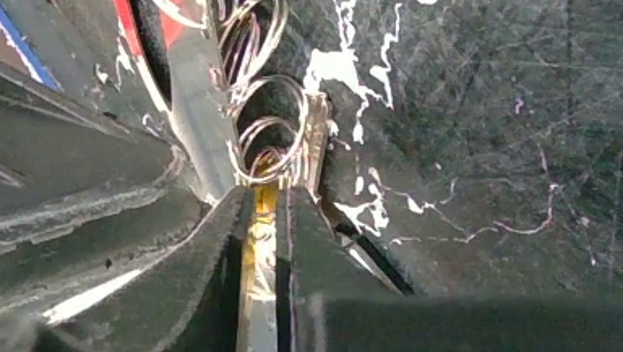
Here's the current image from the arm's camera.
1. Is the surface at (x=179, y=88) less than 14 inches away from where the picture was taken?
1. Yes
2. No
1
2. How much farther from the viewer is the surface at (x=266, y=65) than the surface at (x=468, y=231)?
1.0 inches.
3. please estimate depth for the surface at (x=262, y=106)
1. 6.6 inches
2. 3.2 inches
1
4. Depth ordering question: the surface at (x=206, y=236) in front of the surface at (x=4, y=75) relative to the camera?
1. Yes
2. No
1
